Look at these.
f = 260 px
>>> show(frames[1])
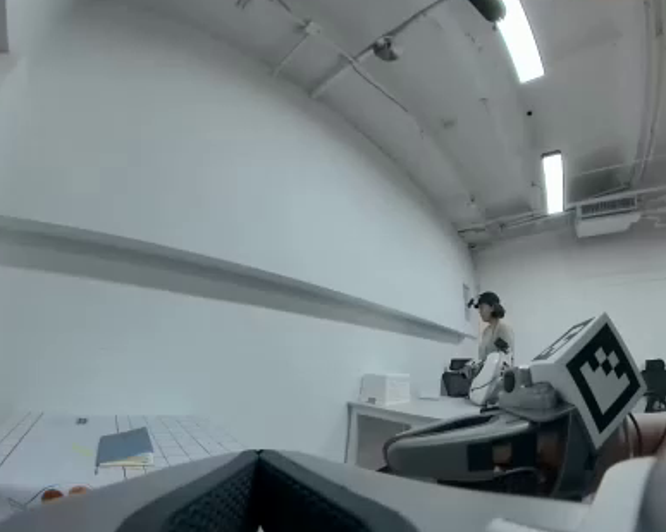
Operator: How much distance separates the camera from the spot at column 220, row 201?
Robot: 1.15 metres.
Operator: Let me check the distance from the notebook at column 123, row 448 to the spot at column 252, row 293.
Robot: 0.97 metres.
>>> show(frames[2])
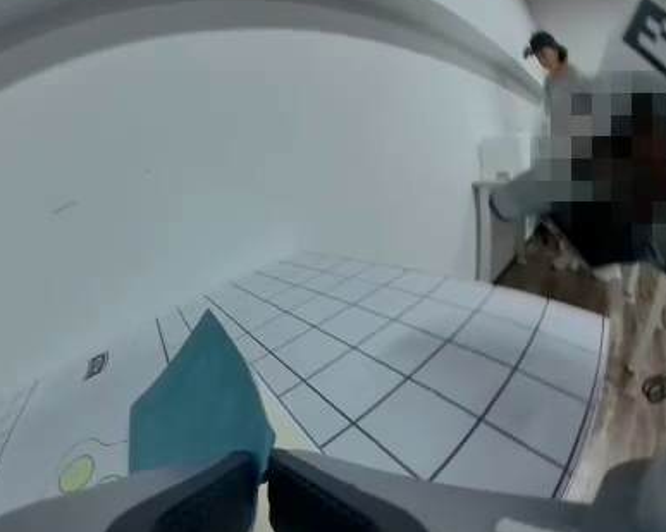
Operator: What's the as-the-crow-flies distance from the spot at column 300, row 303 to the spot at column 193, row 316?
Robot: 0.20 metres.
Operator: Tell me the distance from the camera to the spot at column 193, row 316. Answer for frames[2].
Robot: 0.41 metres.
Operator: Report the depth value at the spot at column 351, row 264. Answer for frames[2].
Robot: 0.51 metres.
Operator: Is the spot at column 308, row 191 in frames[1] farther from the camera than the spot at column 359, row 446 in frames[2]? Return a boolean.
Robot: True
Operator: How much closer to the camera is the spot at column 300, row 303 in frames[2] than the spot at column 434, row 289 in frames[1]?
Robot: 2.55 metres.
